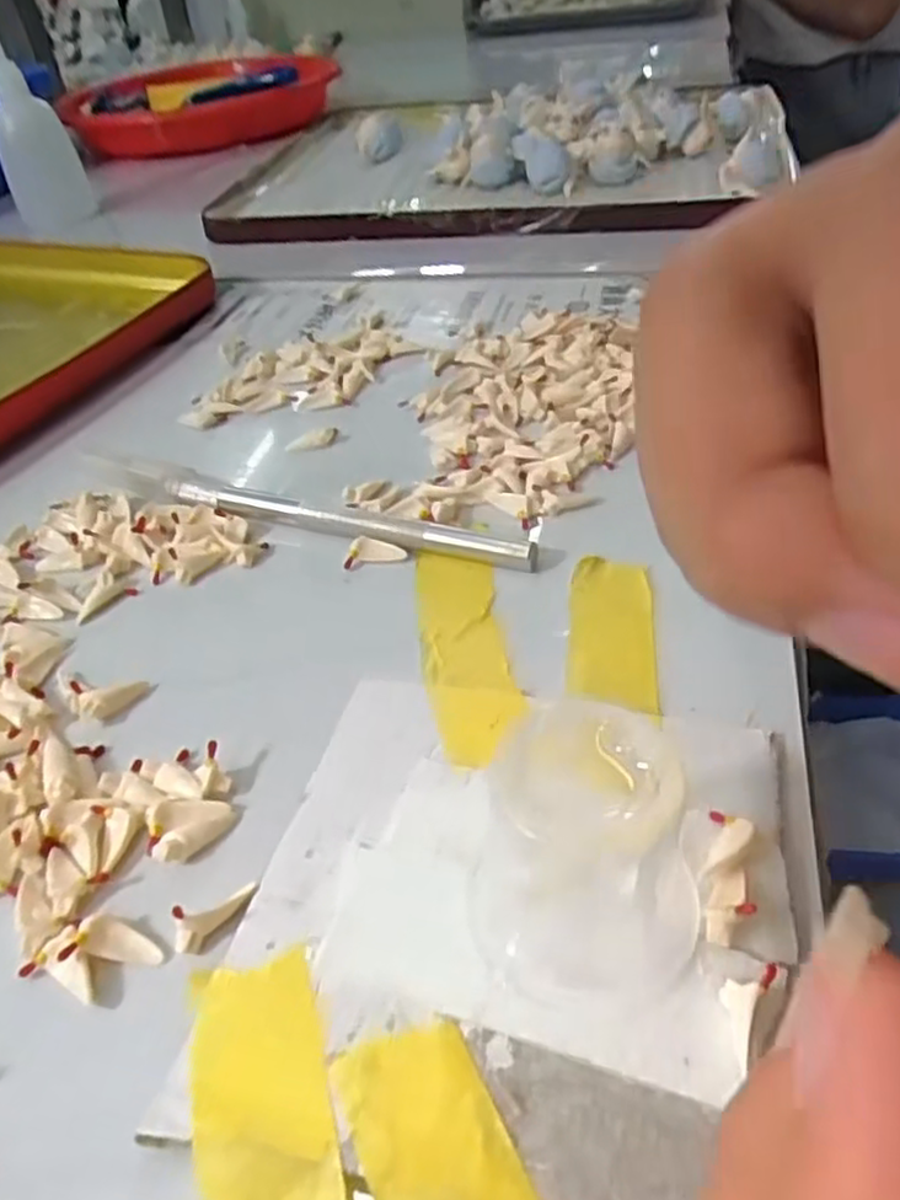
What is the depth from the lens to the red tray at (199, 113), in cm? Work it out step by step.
Edge pixels: (59, 118), (341, 72)
True size parallel to the image plane ≈ 22.9 cm
Size in the image = √((341 − 59)² + (118 − 72)²) = 286 px
Focal length ≈ 830 px
Distance = focal length × true size ÷ size in the image = 830 × 22.9 ÷ 286 = 66.5 cm
